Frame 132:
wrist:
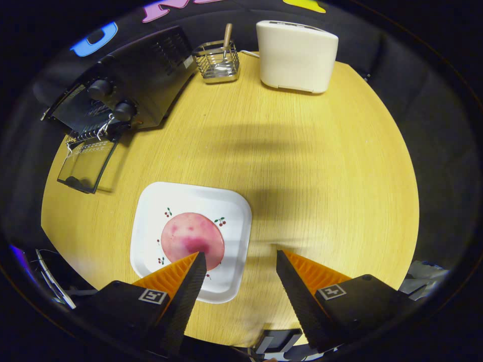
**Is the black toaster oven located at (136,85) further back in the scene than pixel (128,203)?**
nope

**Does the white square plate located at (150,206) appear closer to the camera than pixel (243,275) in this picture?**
nope

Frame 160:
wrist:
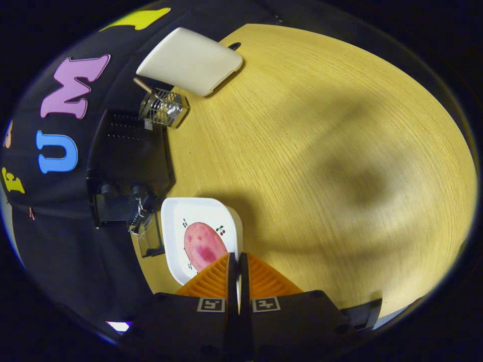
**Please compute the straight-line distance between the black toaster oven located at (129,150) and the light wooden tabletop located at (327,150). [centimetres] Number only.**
35.5

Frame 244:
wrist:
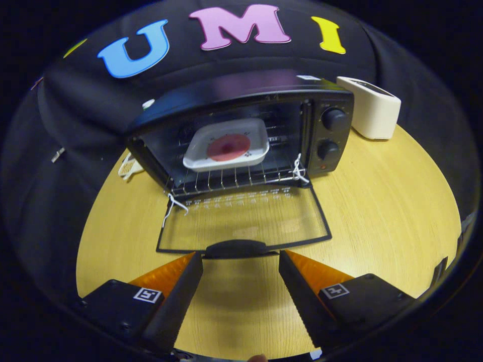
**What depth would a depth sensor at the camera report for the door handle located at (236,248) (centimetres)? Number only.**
24.0

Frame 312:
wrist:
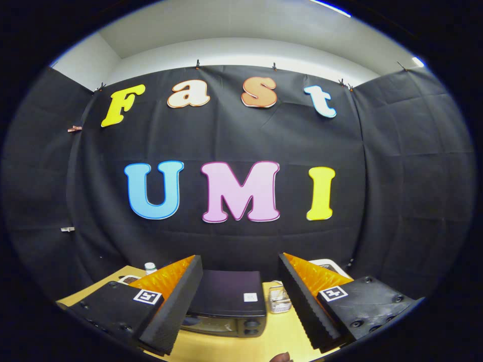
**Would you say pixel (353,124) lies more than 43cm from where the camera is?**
yep

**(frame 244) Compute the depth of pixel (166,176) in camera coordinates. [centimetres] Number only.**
27.6

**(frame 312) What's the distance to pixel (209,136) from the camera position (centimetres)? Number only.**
82.5

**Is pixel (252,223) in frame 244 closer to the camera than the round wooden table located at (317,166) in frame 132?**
nope

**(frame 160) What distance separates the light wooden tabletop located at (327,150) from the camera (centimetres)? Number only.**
14.2

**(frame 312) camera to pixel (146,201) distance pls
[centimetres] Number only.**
77.8

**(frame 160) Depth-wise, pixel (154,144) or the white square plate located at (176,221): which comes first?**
white square plate located at (176,221)

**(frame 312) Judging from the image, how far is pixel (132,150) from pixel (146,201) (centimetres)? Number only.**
34.9

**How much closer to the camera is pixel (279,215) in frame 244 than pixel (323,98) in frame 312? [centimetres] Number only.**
61.7

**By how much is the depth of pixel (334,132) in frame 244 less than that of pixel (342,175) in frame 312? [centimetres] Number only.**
63.1

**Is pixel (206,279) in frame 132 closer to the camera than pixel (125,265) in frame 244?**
yep

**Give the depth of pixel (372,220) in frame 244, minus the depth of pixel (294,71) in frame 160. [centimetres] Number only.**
4.5

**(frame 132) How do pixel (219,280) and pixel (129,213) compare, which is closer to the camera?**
pixel (219,280)

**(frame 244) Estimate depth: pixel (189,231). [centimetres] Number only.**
27.8

